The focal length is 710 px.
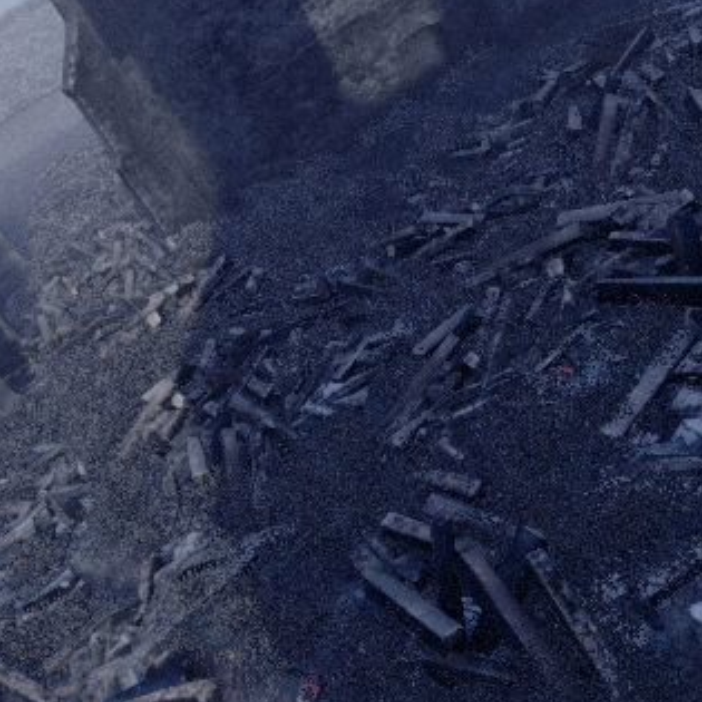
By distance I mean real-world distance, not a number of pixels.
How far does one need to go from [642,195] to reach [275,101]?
10685 mm

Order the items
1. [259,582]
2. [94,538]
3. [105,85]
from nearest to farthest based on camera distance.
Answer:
[259,582], [94,538], [105,85]

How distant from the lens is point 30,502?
10.8 meters

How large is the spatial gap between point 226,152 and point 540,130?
886 cm

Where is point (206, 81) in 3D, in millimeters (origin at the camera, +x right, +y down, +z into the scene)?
(-3164, -6031, 17055)

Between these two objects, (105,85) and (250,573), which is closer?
(250,573)

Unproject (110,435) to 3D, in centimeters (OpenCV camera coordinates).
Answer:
(-354, 131, 1103)

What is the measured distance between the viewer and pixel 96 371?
1340cm

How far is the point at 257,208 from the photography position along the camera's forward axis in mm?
16314

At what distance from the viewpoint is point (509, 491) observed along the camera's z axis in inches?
233

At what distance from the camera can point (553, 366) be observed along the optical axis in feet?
23.6

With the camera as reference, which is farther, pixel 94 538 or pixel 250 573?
pixel 94 538

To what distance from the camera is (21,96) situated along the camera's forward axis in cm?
6160

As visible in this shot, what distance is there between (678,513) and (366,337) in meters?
5.36

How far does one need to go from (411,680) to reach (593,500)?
1.99 meters

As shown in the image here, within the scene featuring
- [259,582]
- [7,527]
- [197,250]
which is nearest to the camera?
[259,582]

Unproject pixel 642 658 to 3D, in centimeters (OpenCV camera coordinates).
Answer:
(198, 208, 449)

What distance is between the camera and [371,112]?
58.8 feet

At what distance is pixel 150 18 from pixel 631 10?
1060cm

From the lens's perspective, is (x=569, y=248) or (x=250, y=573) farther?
(x=569, y=248)

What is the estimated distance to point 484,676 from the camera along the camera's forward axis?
4.89 metres

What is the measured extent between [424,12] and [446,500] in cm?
1486

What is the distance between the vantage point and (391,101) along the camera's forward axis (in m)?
18.0
